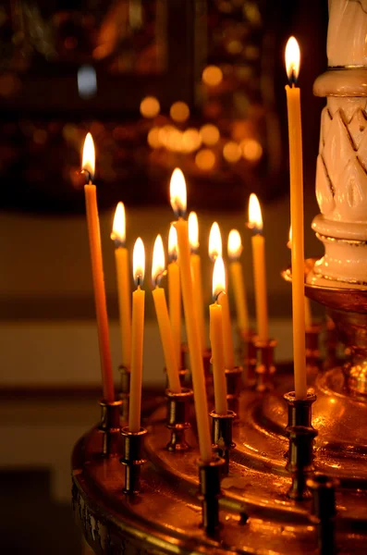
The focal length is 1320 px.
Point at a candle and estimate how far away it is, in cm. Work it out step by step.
Location: (297, 217)
Edge pixels: (291, 37), (299, 398)
Size in pixels = √((299 − 291)² + (398 − 37)²) = 361 px
Real size ≈ 17.7 cm
Distance = focal length × real size ÷ size in pixels = 1320 × 17.7 ÷ 361 = 64.7 cm
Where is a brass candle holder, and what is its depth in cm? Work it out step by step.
Location: (210, 492)
Edge pixels: (209, 535), (214, 457)
Size in pixels = √((214 − 209)² + (535 − 457)²) = 78 px
Real size ≈ 3.6 cm
Distance = focal length × real size ÷ size in pixels = 1320 × 3.6 ÷ 78 = 60.9 cm
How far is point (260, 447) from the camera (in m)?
0.674
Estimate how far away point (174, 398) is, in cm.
70.2
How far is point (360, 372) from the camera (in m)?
0.715
